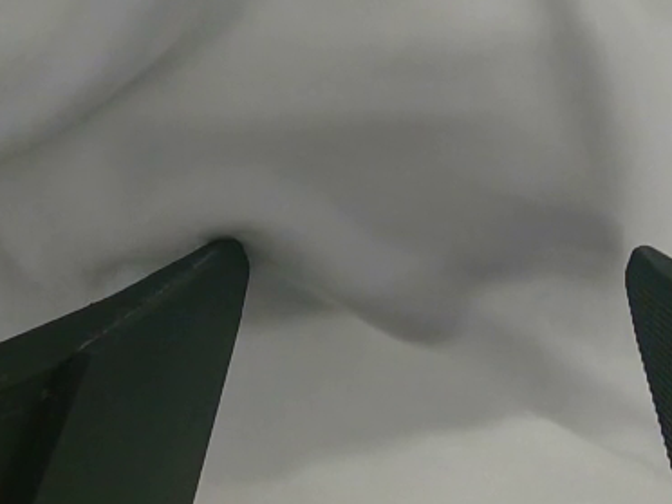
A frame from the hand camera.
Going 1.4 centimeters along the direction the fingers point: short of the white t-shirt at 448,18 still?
Yes.

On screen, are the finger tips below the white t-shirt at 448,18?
Yes.

